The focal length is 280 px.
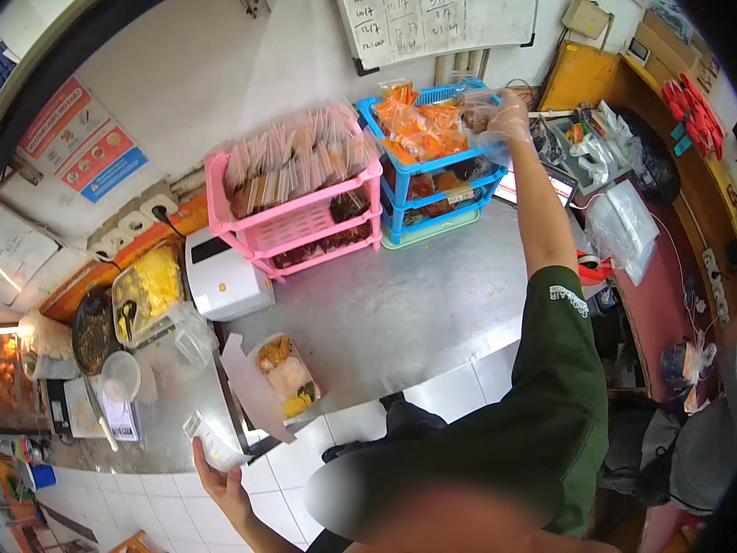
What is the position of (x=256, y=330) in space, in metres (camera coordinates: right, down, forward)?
(-0.297, 0.146, 0.708)

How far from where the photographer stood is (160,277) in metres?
0.609

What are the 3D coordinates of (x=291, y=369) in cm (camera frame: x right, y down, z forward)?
(-18.0, 21.9, 62.9)

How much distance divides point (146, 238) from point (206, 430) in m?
0.646

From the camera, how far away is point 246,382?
554mm

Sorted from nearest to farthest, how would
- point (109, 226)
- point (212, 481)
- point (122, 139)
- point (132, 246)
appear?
point (212, 481) < point (122, 139) < point (109, 226) < point (132, 246)

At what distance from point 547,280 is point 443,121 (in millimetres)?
402

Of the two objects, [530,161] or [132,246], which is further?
[132,246]

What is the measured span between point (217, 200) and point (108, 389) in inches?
27.94

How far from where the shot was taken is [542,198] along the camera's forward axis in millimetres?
317

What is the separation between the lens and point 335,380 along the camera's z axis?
0.646 meters

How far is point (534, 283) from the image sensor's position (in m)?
0.300

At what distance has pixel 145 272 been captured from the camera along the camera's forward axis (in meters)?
0.602

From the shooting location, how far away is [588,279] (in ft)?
2.166

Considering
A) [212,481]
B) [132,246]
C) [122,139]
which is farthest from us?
[132,246]

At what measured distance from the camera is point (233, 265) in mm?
588

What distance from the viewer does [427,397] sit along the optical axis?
2.301 meters

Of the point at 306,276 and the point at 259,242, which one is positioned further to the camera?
the point at 306,276

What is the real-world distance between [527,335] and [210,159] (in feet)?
1.990

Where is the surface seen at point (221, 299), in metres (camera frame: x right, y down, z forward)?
(-0.333, 0.052, 0.586)

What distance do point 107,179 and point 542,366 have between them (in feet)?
2.694

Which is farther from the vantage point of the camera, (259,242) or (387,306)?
(387,306)

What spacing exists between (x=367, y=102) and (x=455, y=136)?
187mm
